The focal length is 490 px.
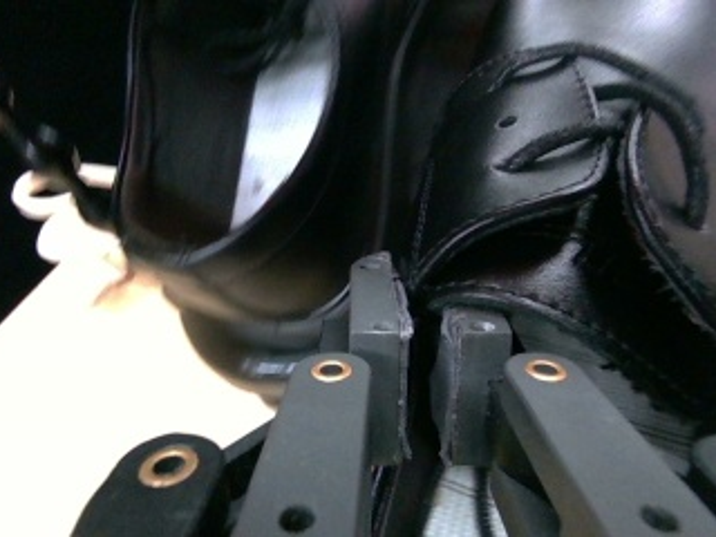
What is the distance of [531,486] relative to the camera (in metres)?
0.066

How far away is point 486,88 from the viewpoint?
0.382ft

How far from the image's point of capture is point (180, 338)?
366mm

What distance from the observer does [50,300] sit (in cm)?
42.6

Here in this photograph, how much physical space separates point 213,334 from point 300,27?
13.7cm

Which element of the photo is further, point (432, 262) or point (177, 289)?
point (177, 289)

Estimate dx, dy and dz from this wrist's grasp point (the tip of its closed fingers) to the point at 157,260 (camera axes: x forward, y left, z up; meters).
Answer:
(0.031, 0.070, 0.011)

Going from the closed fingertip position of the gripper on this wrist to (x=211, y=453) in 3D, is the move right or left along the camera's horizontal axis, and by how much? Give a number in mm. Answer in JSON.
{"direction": "left", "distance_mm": 30}

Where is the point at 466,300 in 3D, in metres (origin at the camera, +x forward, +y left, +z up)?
(0.088, -0.020, -0.006)

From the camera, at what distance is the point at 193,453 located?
60 millimetres

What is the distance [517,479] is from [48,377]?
16.03 inches

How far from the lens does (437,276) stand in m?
0.094

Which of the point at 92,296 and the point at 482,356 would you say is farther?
the point at 92,296

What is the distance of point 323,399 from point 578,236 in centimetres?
5.4

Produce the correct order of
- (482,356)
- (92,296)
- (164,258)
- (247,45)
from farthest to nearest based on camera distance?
(92,296), (247,45), (164,258), (482,356)

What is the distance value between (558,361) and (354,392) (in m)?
0.033

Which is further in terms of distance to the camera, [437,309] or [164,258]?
[164,258]

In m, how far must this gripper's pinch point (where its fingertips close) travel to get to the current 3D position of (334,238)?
0.053

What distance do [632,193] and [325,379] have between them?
59 millimetres

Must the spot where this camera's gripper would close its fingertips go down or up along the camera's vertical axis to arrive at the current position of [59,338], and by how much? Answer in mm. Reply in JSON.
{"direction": "down", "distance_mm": 49}

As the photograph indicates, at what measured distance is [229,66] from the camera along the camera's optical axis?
7.84 inches

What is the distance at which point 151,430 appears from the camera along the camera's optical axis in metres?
0.327

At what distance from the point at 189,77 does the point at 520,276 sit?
0.157m

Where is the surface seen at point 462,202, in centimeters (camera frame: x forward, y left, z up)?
(9.6, -2.1, 1.3)

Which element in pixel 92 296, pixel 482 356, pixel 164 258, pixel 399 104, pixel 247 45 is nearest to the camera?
pixel 482 356

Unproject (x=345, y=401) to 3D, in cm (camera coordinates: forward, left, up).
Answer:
(6.7, 0.2, -1.8)

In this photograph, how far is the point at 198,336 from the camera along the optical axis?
0.741 ft
